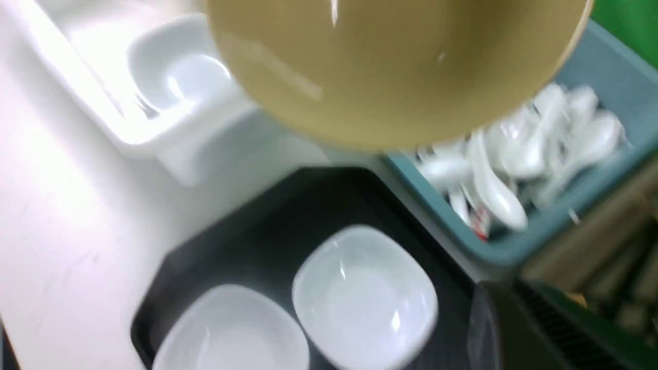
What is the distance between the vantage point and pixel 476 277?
489 mm

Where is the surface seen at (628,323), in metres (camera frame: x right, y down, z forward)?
(0.292, 0.131, 0.471)

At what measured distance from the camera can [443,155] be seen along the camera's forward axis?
1.657 ft

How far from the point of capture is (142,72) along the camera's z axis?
0.479 m

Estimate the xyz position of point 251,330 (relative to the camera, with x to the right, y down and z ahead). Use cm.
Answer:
(-8.3, 13.0, 44.3)

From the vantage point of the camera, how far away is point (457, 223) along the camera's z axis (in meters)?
0.413

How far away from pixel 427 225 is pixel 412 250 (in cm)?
3.1

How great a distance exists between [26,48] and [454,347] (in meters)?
0.645

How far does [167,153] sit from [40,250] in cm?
17.4

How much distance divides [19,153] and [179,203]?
0.668 ft

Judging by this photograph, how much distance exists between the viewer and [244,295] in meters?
0.440

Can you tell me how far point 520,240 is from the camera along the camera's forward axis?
16.34 inches

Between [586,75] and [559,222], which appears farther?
[586,75]

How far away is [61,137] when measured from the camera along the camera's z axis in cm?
55.5

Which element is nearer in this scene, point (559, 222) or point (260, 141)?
point (559, 222)

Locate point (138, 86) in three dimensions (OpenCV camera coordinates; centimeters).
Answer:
(-19.9, -10.7, 46.6)

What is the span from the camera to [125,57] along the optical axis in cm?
47.3

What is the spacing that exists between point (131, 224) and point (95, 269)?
0.187 feet

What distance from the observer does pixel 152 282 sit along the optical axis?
45.8cm

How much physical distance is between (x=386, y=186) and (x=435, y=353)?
0.181 metres
